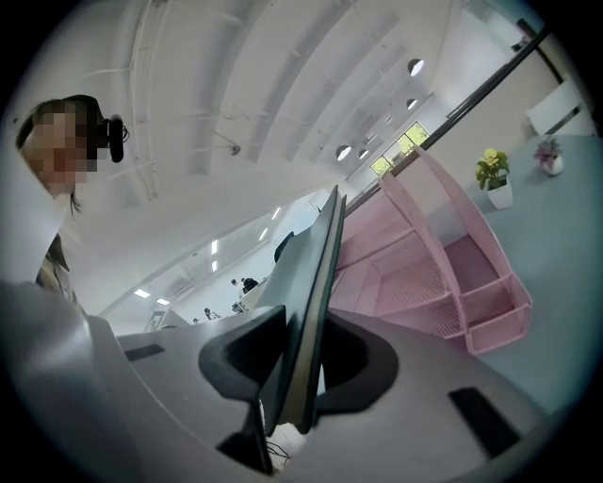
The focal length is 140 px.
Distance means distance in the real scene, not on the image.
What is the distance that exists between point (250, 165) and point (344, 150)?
2551 millimetres

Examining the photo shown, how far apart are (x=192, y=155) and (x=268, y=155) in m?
2.003

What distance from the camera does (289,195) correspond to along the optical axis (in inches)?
162.31

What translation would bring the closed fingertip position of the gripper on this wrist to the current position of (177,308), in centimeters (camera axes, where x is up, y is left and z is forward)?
(-310.2, 565.6, 476.6)

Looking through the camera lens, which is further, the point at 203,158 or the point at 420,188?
the point at 203,158

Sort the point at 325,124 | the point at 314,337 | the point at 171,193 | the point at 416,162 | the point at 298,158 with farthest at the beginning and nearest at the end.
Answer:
the point at 298,158 > the point at 325,124 > the point at 171,193 > the point at 416,162 > the point at 314,337

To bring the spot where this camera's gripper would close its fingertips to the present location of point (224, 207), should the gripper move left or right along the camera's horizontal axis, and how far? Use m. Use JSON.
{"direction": "left", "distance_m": 1.712}

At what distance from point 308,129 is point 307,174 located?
154.3cm

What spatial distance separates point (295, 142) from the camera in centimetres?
369.3

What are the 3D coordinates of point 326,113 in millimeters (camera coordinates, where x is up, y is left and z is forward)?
(3496, -683, 3198)

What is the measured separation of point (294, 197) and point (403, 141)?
15.751 ft

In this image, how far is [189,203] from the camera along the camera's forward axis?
2435 mm

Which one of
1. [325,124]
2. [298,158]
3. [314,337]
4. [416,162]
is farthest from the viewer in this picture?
[298,158]

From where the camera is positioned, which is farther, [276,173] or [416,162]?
[276,173]

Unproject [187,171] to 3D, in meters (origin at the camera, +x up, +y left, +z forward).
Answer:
(1.395, 2.376, 2.307)

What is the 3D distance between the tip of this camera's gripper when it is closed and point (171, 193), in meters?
3.466

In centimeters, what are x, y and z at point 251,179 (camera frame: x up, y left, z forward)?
(153.4, 132.3, 343.1)

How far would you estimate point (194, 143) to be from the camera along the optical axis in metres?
1.887

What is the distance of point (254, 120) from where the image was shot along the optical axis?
2.468 m

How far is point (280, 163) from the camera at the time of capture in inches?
161.12

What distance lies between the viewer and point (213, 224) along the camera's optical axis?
2.695 m

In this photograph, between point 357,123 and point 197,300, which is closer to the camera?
point 357,123

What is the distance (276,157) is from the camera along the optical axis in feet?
12.529

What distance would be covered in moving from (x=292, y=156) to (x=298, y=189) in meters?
1.067

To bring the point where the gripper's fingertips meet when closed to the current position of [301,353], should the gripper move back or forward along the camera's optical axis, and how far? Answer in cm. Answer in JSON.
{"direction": "back", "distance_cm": 3.4}

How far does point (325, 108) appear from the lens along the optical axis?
3038 millimetres

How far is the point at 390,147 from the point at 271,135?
4610 millimetres
